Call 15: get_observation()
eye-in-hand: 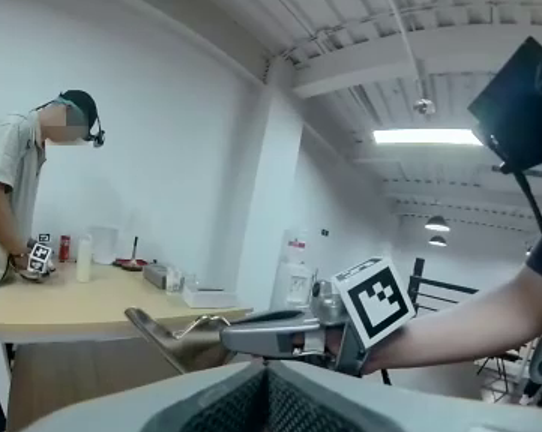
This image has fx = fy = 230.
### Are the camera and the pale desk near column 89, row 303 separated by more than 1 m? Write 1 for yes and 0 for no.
0

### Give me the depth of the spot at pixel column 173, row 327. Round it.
0.69 m

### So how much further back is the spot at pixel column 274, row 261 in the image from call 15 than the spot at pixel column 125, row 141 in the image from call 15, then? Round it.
0.84 m

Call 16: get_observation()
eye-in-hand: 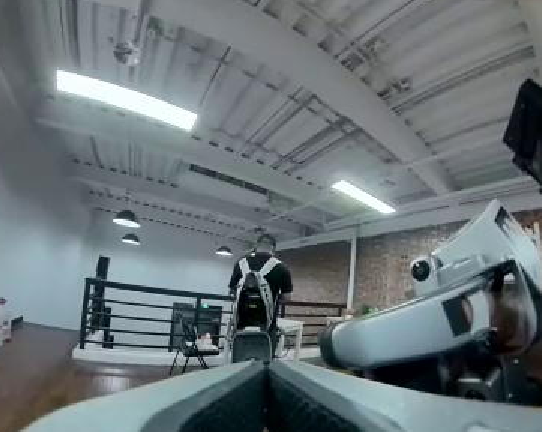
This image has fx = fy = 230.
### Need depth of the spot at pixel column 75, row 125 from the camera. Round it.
2.24 m

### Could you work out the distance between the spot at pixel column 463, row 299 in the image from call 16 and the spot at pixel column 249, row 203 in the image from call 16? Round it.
4.24 m

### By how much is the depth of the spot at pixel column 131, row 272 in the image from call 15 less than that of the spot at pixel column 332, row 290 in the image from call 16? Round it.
3.42 m

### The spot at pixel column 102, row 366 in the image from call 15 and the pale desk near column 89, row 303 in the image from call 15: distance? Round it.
0.39 m

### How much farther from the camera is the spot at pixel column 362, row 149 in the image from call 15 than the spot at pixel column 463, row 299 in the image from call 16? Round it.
3.61 m

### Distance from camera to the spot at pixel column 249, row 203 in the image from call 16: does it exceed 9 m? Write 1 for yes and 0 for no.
0

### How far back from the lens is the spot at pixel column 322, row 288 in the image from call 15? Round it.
0.24 m

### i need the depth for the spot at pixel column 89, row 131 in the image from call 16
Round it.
2.32 m

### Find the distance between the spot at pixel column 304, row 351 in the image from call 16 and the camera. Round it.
3.52 m

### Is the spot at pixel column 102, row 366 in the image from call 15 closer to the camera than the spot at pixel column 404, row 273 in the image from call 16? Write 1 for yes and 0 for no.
1

